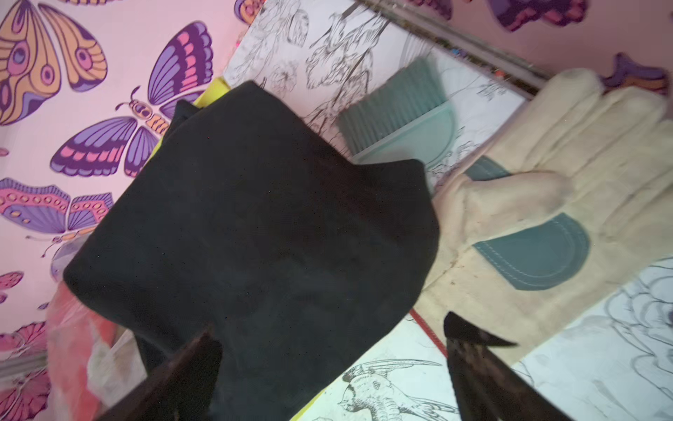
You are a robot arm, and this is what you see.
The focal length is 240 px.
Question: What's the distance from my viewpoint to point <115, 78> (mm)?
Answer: 414mm

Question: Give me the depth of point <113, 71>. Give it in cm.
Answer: 40.7cm

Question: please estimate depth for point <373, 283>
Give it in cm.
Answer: 17.3cm

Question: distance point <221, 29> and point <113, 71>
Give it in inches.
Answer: 7.9in

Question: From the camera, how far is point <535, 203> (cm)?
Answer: 18.8cm

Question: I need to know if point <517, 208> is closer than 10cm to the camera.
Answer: no

